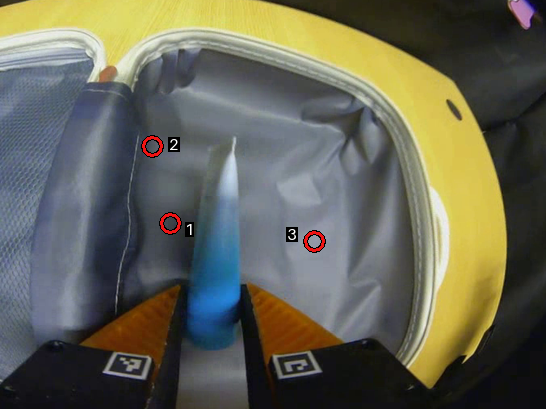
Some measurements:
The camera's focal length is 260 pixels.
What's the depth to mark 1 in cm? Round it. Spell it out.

fourteen centimetres

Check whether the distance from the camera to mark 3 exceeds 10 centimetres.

yes

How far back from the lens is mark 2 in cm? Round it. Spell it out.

fourteen centimetres

